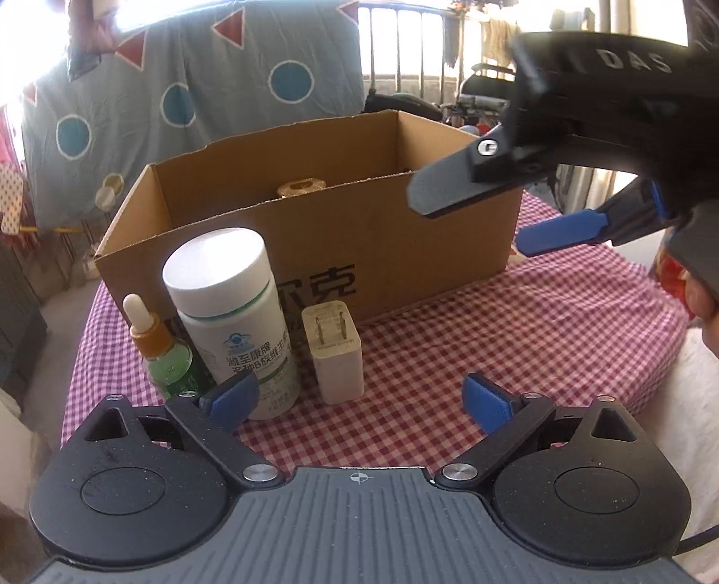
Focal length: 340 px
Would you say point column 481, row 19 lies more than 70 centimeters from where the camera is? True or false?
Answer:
true
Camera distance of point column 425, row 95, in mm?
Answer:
approximately 1532 millimeters
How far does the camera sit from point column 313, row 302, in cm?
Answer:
approximately 21.2 centimeters
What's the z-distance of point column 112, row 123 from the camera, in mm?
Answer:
approximately 997 millimeters
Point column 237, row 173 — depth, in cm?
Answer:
approximately 32.8 centimeters
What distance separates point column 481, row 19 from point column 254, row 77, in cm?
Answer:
approximately 127.3 centimeters
